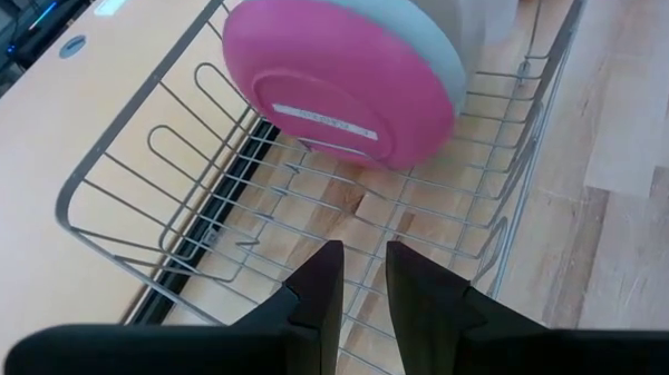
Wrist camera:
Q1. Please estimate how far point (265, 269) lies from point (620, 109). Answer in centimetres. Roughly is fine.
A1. 36 centimetres

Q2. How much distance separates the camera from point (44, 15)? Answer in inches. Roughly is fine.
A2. 68 inches

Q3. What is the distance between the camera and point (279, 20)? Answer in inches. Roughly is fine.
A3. 9 inches

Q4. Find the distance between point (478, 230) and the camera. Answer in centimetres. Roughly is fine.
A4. 31 centimetres

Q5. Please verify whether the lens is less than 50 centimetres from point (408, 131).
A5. Yes

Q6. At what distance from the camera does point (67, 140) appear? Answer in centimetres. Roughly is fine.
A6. 62 centimetres

